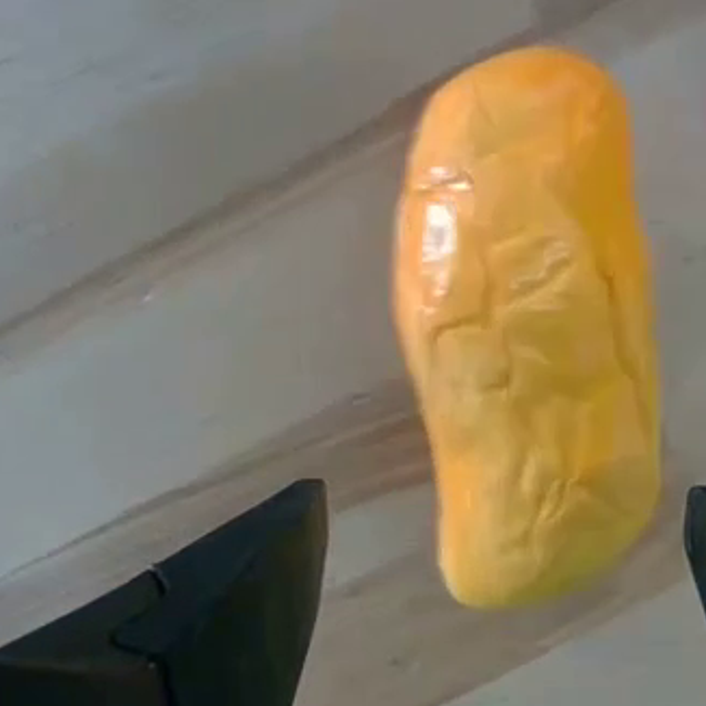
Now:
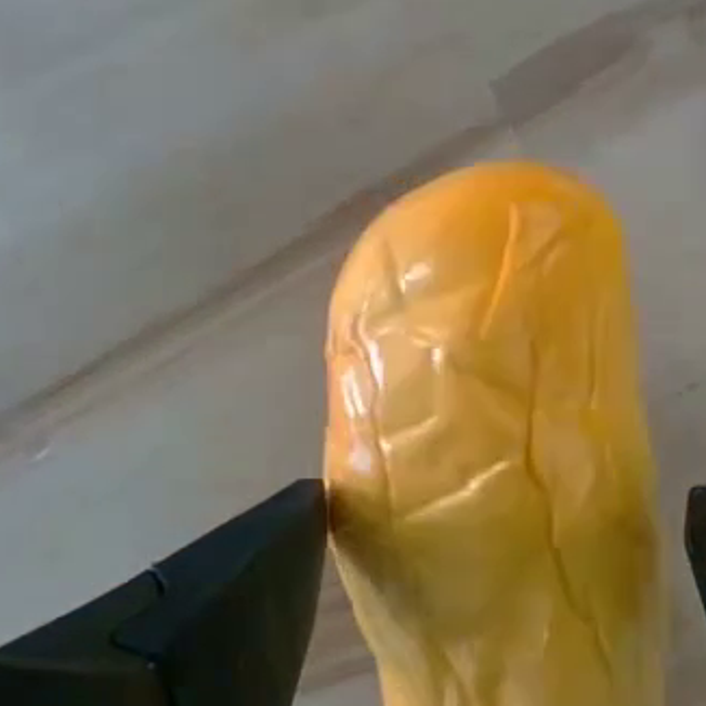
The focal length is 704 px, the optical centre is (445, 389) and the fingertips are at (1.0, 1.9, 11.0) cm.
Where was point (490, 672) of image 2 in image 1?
[566, 424]
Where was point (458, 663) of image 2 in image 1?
[539, 423]
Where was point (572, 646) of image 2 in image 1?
[623, 400]
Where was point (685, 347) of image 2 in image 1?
[680, 226]
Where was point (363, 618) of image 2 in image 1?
[430, 412]
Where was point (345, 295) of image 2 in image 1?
[437, 141]
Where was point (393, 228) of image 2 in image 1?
[477, 85]
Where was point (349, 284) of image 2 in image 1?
[442, 131]
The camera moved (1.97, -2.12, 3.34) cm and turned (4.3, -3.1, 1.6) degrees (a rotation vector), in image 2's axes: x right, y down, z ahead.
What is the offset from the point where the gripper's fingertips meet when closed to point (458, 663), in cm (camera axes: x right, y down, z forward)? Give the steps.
Same point in image 1: (539, 423)
Lens distortion: small
Corrected for the turn = (539, 423) rotated by (-4.3, 3.1, -1.6) degrees = (581, 474)
Disparity in y = 474 - 663 = -189 px
Pixels from centre = 474 - 389 = 85 px
Depth = (focal length * move down - pixels from centre * move ahead) / disparity = (704 * (-2.12) - 85 * 3.34) / (-189) = (-1492.48 - 283.9) / (-189) = -1776.38 / (-189) = 9.4 cm
Right of the camera = (x - centre x) * depth / focal length = (458 - 445) * 9.4 / 704 = 0.2 cm
Down from the camera = (y - centre y) * depth / focal length = (663 - 389) * 9.4 / 704 = 3.7 cm
From the fingertips = (right, down, depth) - fingertips = (0.2, 3.7, 9.4) - (1.0, 1.9, 11.0) = (-0.8, 1.8, -1.6) cm
Is that point where the fingertips would close? maybe
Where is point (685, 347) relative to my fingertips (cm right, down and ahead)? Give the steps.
Same point in image 1: (680, 226)
Lens distortion: small
Corrected for the turn = (680, 226) rotated by (-4.3, 3.1, -1.6) degrees = (715, 271)
Disparity in y = 271 - 347 = -76 px
Pixels from centre = 271 - 389 = -118 px
Depth = (focal length * move down - pixels from centre * move ahead) / disparity = (704 * (-2.12) - (-118) * 3.34) / (-76) = (-1492.48 - (-394.12)) / (-76) = -1098.36 / (-76) = 14.5 cm
Right of the camera = (x - centre x) * depth / focal length = (685 - 445) * 14.5 / 704 = 4.9 cm
Down from the camera = (y - centre y) * depth / focal length = (347 - 389) * 14.5 / 704 = -0.9 cm
From the fingertips = (right, down, depth) - fingertips = (4.9, -0.9, 14.5) - (1.0, 1.9, 11.0) = (3.9, -2.8, 3.5) cm
Is that point where the fingertips would close? no
